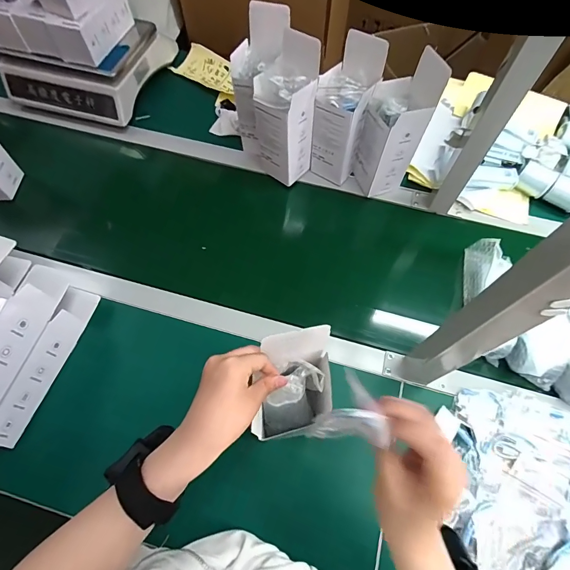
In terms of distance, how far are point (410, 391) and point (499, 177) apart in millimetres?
458

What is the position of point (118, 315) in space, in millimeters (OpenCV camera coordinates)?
(-293, 54, 632)

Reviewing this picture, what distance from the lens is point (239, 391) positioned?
314 millimetres

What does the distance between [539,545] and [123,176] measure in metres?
0.92

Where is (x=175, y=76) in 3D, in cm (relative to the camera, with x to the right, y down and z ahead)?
(-25.9, -49.3, 84.8)

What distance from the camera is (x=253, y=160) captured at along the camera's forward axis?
2.433 ft

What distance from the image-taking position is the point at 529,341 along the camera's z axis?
1.735 ft

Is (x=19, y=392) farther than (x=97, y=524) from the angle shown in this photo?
Yes

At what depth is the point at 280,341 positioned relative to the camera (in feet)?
1.13

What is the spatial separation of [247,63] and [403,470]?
0.65 m

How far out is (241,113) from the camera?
66.6 cm

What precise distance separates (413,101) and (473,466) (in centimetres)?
54.4

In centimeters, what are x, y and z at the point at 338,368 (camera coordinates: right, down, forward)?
(8.6, 13.6, 58.0)

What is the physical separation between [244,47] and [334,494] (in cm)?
73.0

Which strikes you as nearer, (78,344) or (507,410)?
(507,410)

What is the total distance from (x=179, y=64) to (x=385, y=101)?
562 millimetres

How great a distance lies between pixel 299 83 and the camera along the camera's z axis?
0.57 meters

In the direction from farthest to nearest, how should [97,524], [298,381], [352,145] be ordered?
[352,145], [298,381], [97,524]

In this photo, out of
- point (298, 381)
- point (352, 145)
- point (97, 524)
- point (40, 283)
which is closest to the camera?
point (97, 524)

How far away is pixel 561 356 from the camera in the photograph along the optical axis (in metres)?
0.51

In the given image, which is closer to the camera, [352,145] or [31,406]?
[31,406]

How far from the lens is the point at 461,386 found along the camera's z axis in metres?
0.55

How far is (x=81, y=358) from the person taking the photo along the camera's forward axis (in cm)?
58.9
